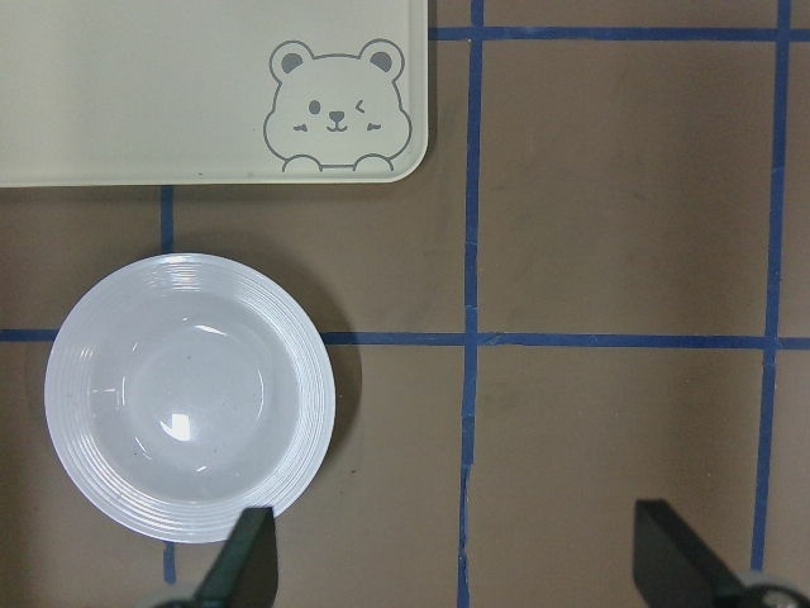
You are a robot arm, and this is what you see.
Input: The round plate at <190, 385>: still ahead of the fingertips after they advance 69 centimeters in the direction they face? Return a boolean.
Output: false
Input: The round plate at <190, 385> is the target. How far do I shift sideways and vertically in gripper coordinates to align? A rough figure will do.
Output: Move the gripper 19 centimeters to the left and 4 centimeters down.
